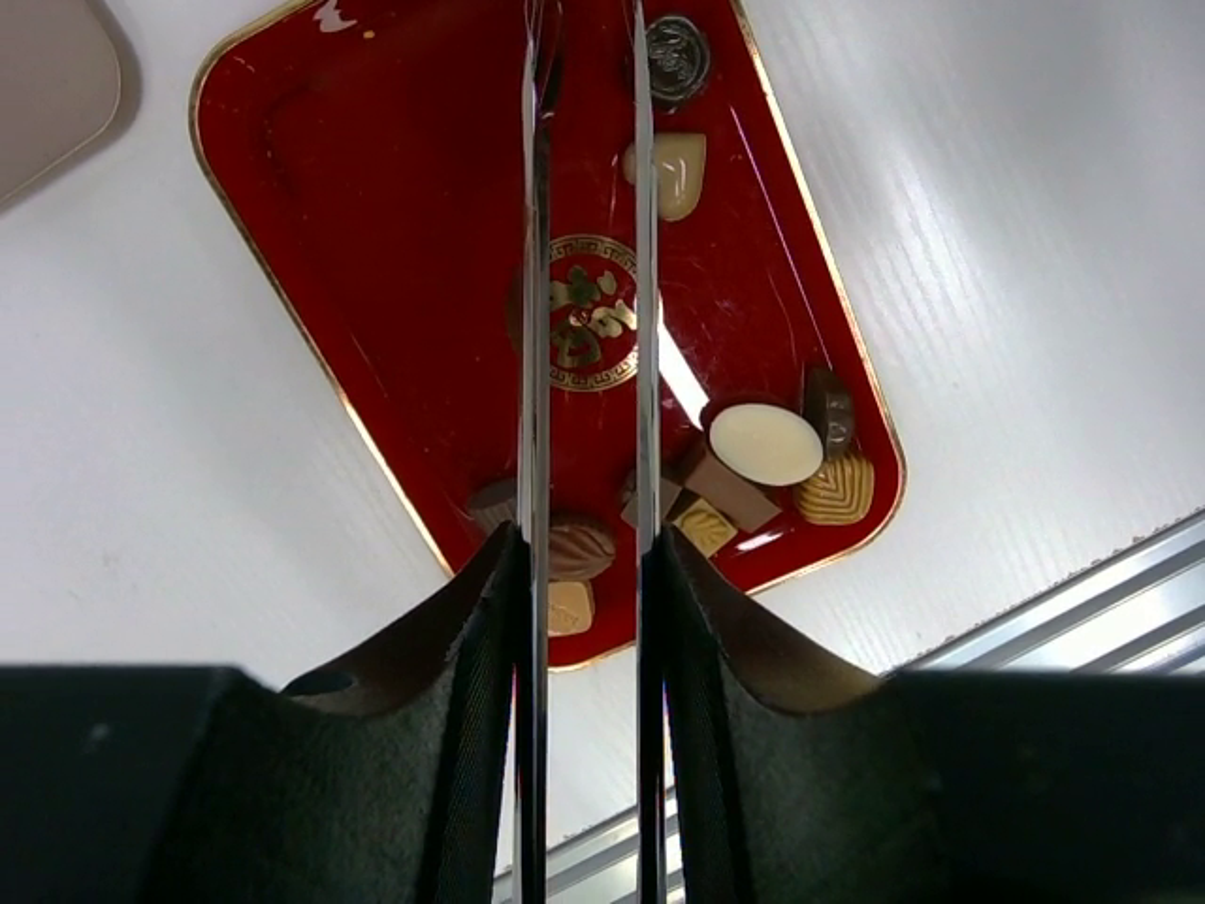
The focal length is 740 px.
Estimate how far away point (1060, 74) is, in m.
0.240
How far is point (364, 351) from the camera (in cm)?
26.2
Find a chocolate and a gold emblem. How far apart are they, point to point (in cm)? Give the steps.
Chocolate: pixel (825, 396), depth: about 25.5 cm
Gold emblem: pixel (592, 264), depth: about 25.4 cm
Gap in the image plane: about 9.2 cm
Depth gap = 25.5 - 25.4 = 0.1 cm
Distance = sqrt(gap in the image plane^2 + depth gap^2) = sqrt(9.2^2 + 0.1^2) = 9.2 cm
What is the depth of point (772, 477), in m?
0.259
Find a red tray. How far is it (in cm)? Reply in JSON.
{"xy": [358, 121], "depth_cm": 23.8}
